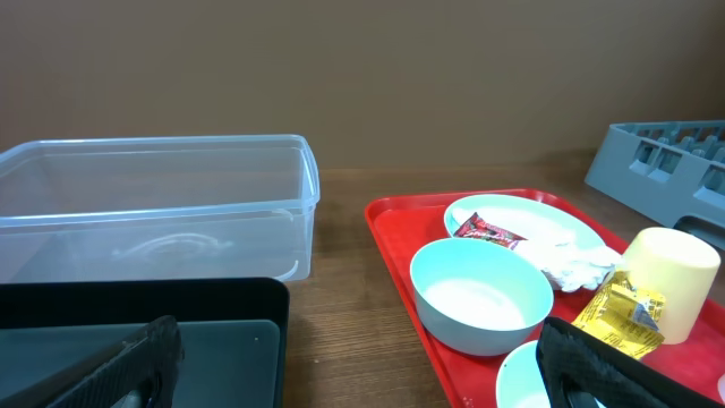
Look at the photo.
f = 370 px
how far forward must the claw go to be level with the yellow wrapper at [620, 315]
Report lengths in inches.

6.5 in

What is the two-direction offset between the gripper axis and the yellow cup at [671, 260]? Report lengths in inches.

10.0 in to the right / 4.0 in down

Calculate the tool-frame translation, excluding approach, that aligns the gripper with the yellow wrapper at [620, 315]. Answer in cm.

21.7 cm to the right / 14.6 cm down

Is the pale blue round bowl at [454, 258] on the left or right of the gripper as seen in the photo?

Right

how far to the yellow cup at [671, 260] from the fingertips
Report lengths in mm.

328 mm

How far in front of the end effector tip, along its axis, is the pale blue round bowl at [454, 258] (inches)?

9.3 in

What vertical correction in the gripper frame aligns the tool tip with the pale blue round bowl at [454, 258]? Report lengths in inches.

5.4 in down

